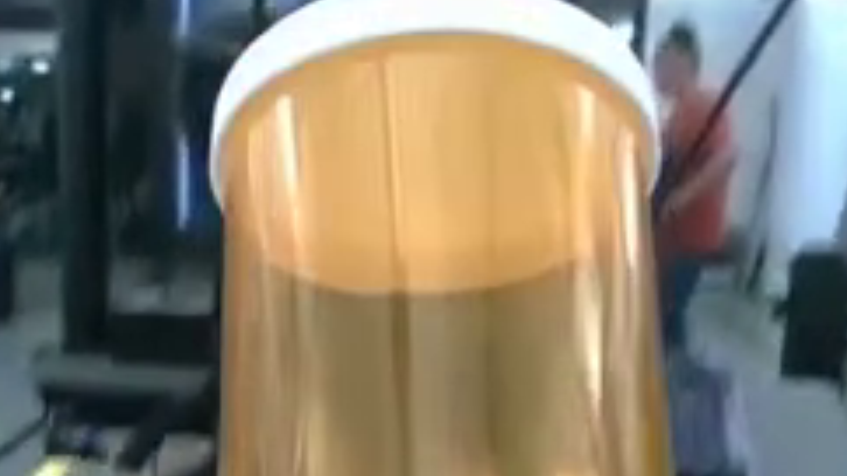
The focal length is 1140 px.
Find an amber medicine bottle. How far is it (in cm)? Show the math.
Pixel: (435, 404)
Endpoints: (225, 395), (663, 395)
Size in the image = 663 - 225 = 438 px
Real size ~ 3.7 cm
Depth = focal length * real size / size in the image = 1140 * 3.7 / 438 = 9.6 cm
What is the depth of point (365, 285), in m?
0.091
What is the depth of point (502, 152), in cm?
9.5
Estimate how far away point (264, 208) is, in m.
0.099
